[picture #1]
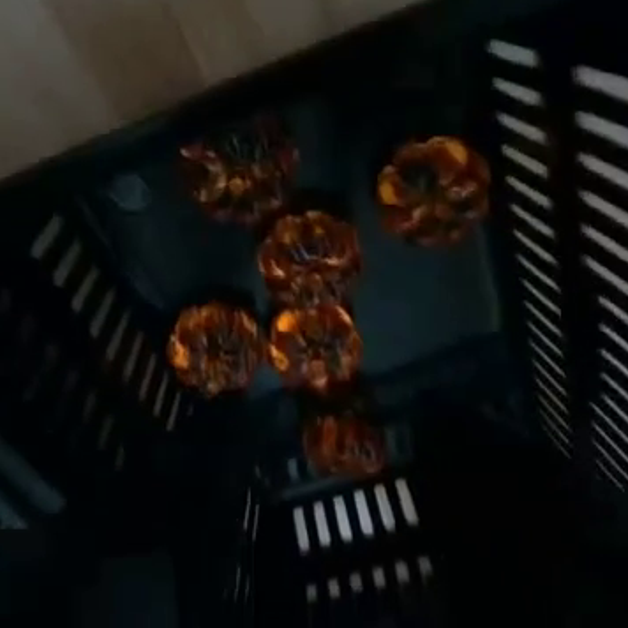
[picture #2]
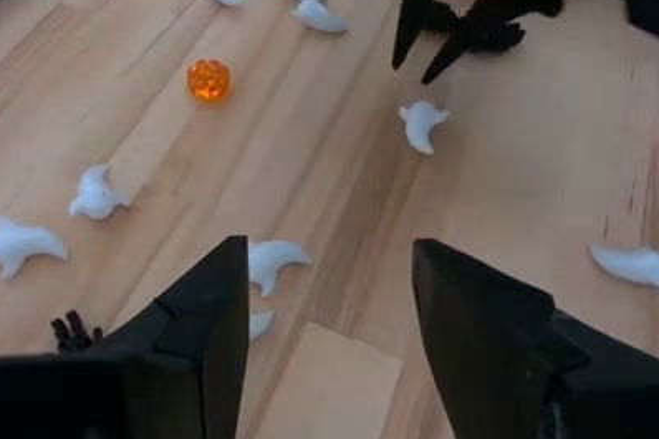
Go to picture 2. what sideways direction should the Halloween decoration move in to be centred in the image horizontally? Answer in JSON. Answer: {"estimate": "right"}
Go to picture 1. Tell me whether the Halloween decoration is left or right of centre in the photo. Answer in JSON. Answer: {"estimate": "right"}
